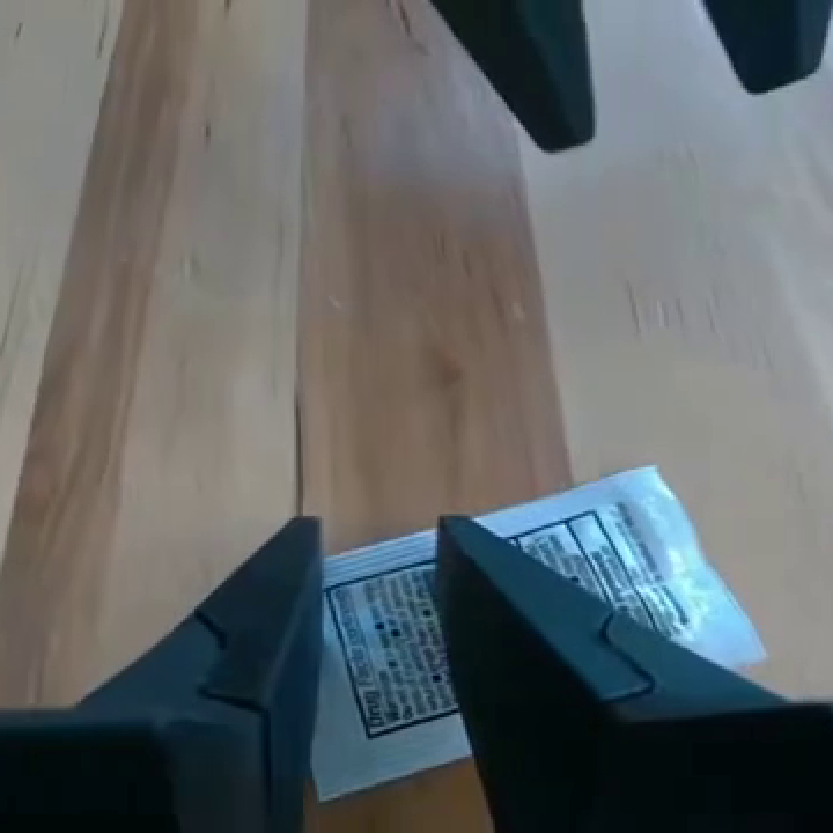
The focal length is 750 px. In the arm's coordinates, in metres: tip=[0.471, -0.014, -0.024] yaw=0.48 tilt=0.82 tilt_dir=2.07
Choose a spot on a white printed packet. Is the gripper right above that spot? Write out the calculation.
White printed packet: pixel (609, 531)
Where the gripper would land: (385, 565)
Error right in the picture ≈ 0.035 m
Error up in the picture ≈ 0.004 m
Picture right, in the arm's axes = (cos(yaw), sin(yaw)) = (cos(0.48), sin(0.48)) = (0.887, 0.462)
Picture up, in the arm's axes = (-sin(yaw), cos(yaw)) = (-0.462, 0.887)
Move = error right × picture right + error up × picture up = 0.035 × (0.887, 0.462) + 0.004 × (-0.462, 0.887) = (0.029, 0.020) m
Goal = tip + move = (0.471, -0.014) + (0.029, 0.020) = (0.500, 0.006) m
Distance to move = √(0.029² + 0.020²) = 0.035 m
Lined up (within 0.02 m)? 0.035 ≥ 0.02, so no
